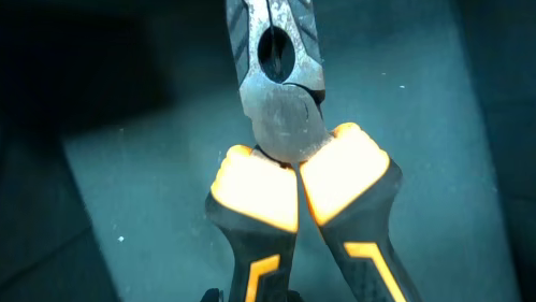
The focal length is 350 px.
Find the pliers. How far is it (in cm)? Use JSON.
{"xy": [350, 174], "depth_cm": 6.9}
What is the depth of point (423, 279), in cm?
15.8
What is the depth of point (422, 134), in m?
0.151
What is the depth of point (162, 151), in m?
0.148
